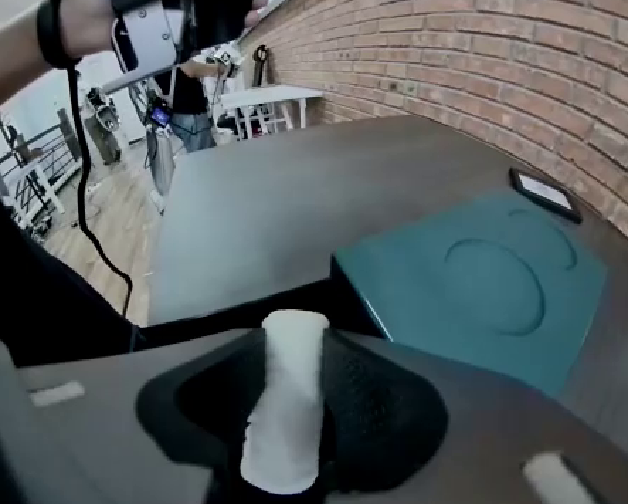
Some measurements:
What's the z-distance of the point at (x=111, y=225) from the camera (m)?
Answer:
1.360 metres.
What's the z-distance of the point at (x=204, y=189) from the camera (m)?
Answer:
0.331 metres.
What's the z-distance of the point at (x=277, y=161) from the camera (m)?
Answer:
0.391 metres.
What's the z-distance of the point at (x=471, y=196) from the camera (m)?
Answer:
0.296 metres.
